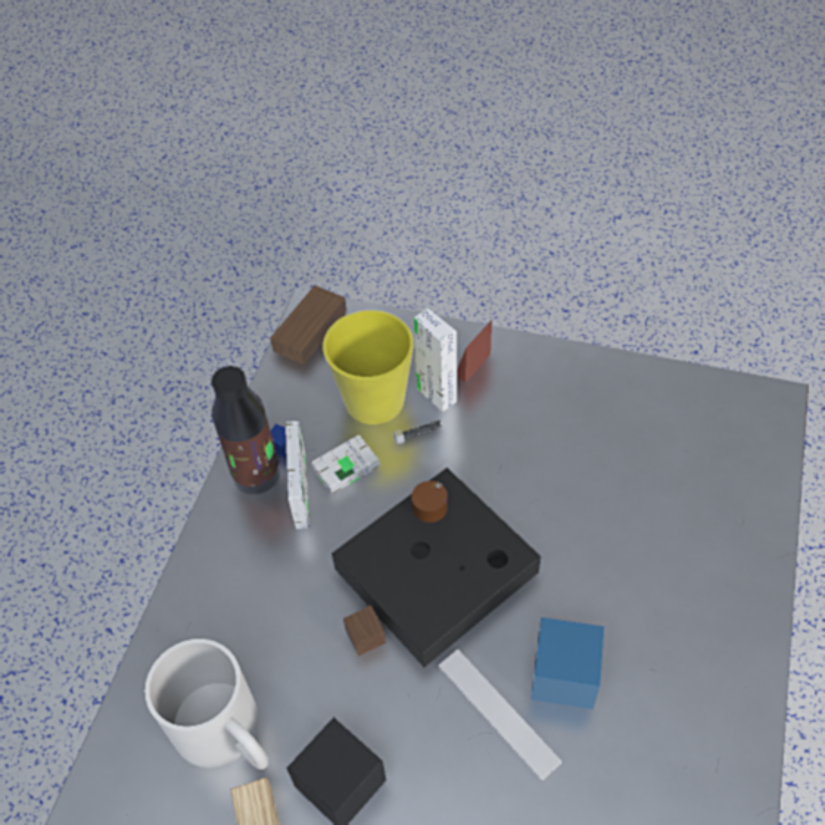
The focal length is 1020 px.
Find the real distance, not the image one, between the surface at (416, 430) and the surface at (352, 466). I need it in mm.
76
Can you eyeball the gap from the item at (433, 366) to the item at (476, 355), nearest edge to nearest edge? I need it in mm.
21
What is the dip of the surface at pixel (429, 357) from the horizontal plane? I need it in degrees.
90
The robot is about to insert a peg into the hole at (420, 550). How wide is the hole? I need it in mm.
18
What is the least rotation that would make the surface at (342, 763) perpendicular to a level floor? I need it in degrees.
90
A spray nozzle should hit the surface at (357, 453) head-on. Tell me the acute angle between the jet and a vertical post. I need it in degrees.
0
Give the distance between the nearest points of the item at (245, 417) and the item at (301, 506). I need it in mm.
13
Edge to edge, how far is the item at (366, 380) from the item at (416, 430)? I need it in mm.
18
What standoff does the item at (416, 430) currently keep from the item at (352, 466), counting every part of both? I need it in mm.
28
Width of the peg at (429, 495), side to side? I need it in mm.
32
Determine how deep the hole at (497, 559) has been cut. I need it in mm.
19
